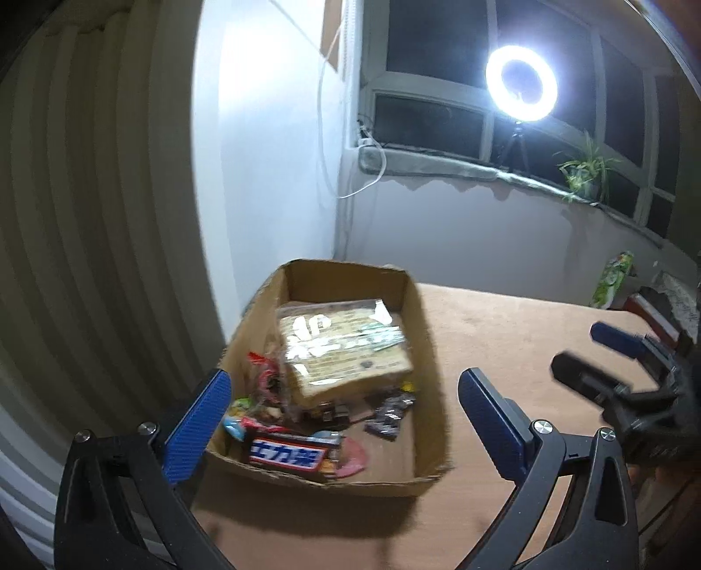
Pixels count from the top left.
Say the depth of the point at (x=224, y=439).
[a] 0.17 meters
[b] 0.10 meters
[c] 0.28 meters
[a]
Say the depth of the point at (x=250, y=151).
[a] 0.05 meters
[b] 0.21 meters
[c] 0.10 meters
[b]
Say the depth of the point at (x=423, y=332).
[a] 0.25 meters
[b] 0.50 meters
[a]
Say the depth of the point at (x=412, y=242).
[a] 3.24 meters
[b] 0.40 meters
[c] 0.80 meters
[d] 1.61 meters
[c]
